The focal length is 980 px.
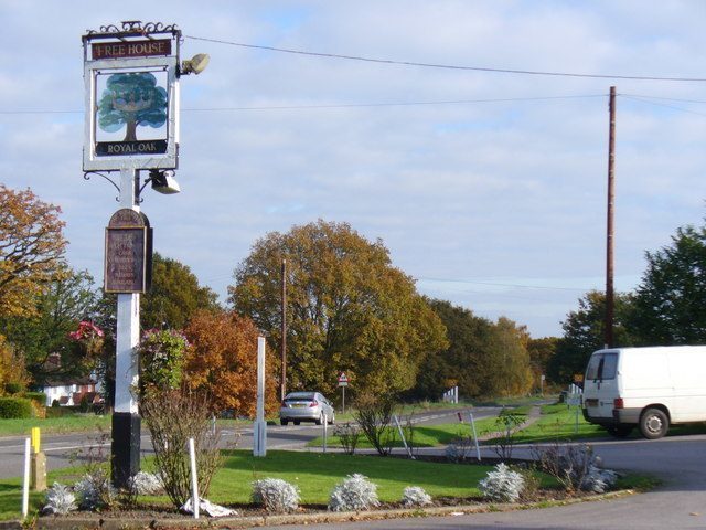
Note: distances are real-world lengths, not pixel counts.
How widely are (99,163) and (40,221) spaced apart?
1273 inches

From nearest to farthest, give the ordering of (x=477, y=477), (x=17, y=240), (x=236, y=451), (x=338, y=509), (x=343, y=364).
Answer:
(x=338, y=509), (x=477, y=477), (x=236, y=451), (x=17, y=240), (x=343, y=364)

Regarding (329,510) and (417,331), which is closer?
(329,510)

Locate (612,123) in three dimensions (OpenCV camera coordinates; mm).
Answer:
(7386, -4030, 27891)

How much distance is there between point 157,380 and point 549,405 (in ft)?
169

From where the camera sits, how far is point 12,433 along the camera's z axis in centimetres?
3241

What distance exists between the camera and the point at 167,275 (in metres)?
68.9

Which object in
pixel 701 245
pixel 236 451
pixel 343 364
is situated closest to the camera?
pixel 236 451

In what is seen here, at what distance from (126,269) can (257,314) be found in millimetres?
48894

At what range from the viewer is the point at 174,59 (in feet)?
45.4

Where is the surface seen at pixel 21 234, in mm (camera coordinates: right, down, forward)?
(-14943, -1367, 44219)

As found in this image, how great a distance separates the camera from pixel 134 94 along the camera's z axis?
14.0 m

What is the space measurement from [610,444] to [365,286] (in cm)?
3978

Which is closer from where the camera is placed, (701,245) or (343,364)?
(701,245)

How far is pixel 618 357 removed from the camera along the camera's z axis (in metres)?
23.9

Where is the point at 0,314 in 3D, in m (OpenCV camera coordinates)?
(-15.98, 2.23, 44.47)

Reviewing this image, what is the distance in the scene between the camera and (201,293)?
72000 mm

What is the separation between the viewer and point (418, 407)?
219 feet

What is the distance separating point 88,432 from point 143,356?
21115 millimetres

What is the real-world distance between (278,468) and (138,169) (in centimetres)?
536

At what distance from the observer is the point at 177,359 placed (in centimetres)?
1334

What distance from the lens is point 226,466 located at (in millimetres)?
16016

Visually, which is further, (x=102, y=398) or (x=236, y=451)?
(x=102, y=398)
